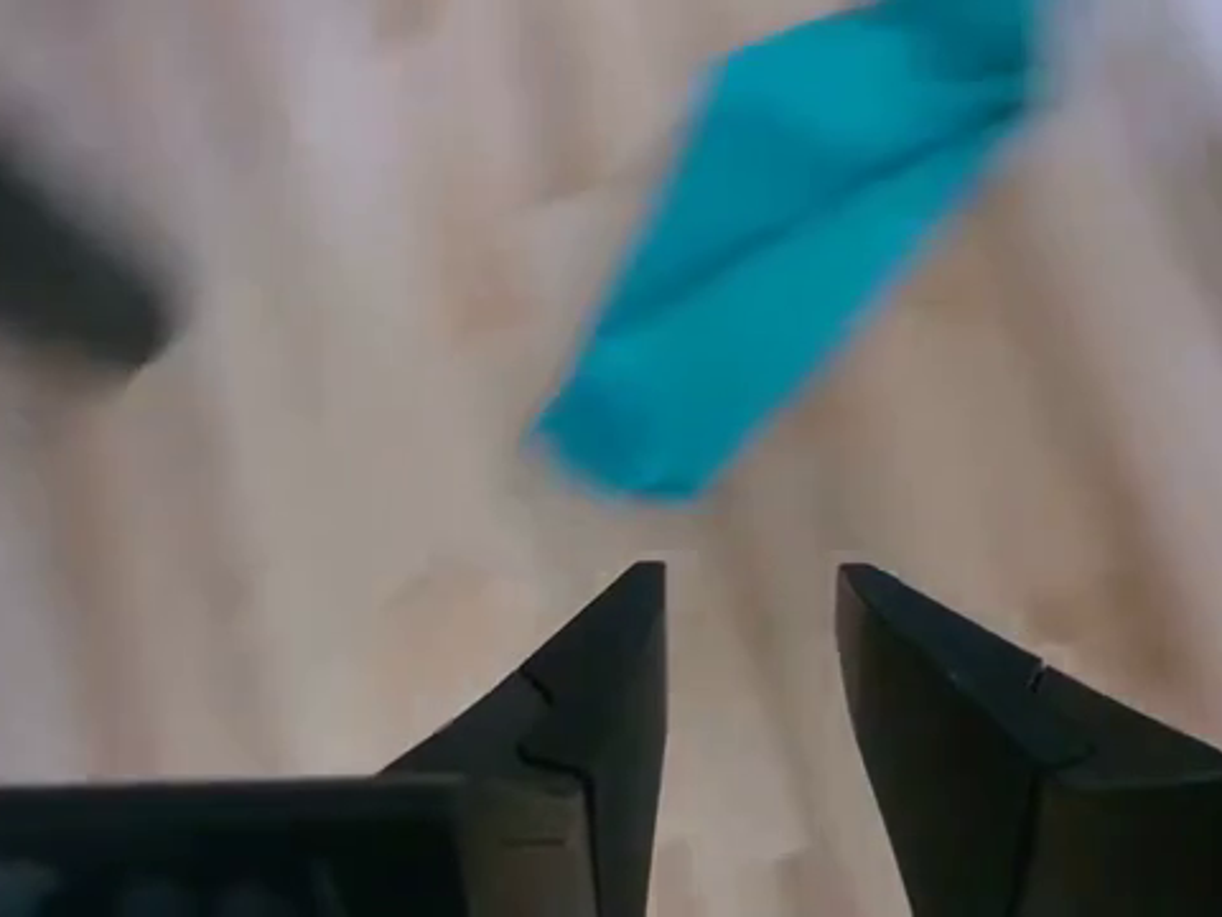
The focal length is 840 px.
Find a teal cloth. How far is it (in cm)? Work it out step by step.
Position in the image: (859, 113)
Edge pixels: (687, 142), (878, 299)
Apparent size = √((878 − 687)² + (299 − 142)²) = 247 px
Real size ≈ 10.7 cm
Distance = focal length × real size ÷ apparent size = 840 × 10.7 ÷ 247 = 36.4 cm
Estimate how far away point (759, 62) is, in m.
0.354
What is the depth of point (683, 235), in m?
0.356
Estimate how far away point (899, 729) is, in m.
0.087
